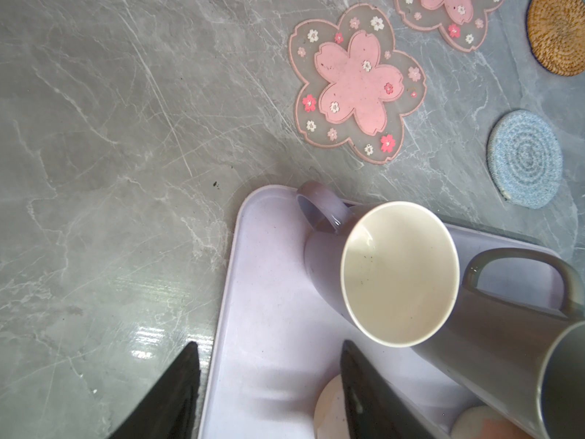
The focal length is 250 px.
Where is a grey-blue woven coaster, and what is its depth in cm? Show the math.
Location: (524, 153)
Opposite edges: (524, 110), (524, 206)
Size in pixels = 206 − 110 = 96 px
Actual size ≈ 10.5 cm
Depth = focal length × actual size / size in pixels = 250 × 10.5 / 96 = 27.3 cm
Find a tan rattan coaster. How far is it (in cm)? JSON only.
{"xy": [561, 22], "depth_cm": 30.4}
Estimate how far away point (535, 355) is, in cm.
14.7
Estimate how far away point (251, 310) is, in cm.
22.5
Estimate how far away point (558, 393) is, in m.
0.143
